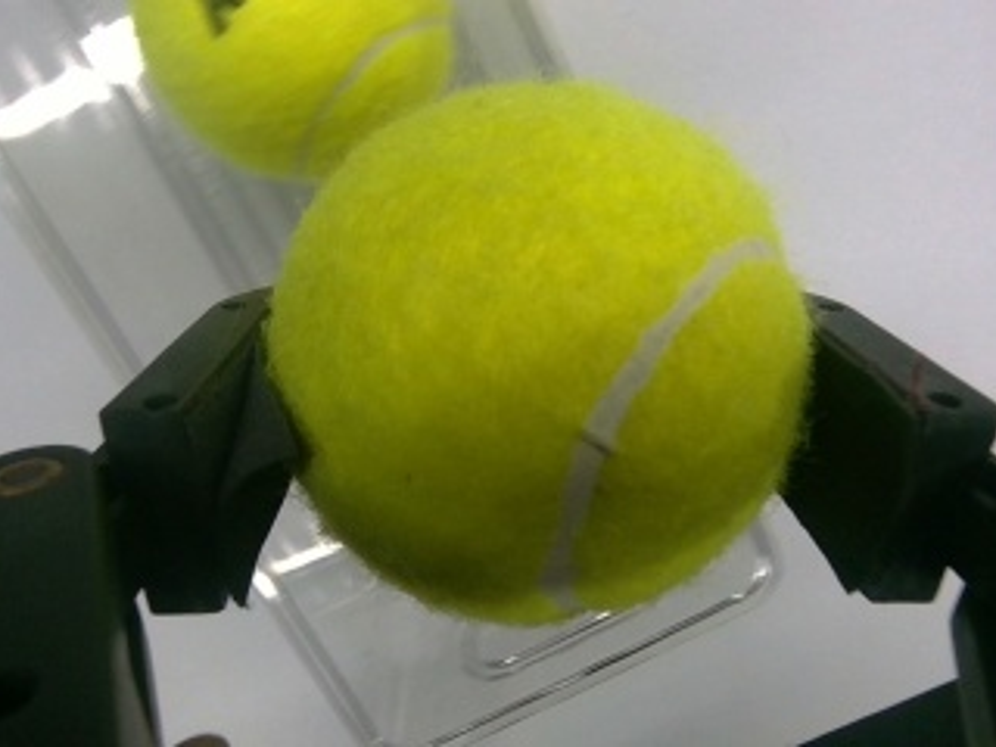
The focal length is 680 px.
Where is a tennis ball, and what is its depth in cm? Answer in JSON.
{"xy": [536, 334], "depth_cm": 6.8}
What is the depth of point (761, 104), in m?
0.194
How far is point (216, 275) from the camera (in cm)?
19.4
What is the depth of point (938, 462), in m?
0.074
